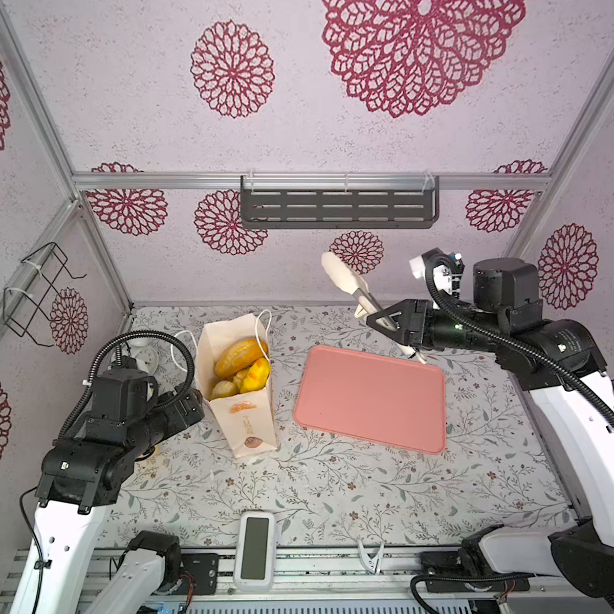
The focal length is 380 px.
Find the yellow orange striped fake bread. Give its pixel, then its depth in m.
(259, 373), 0.795 m
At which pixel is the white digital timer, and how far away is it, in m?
(255, 544), 0.756 m
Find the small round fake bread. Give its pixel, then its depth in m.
(223, 388), 0.807 m
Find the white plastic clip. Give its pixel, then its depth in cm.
(371, 565), 75.3 cm
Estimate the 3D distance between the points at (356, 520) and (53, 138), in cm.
107.9
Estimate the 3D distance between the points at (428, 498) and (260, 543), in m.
0.386
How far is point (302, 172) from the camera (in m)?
0.943
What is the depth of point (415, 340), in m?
0.523
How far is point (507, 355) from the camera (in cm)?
44.1
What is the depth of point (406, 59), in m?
0.765
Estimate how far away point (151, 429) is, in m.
0.546
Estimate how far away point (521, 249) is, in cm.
109.4
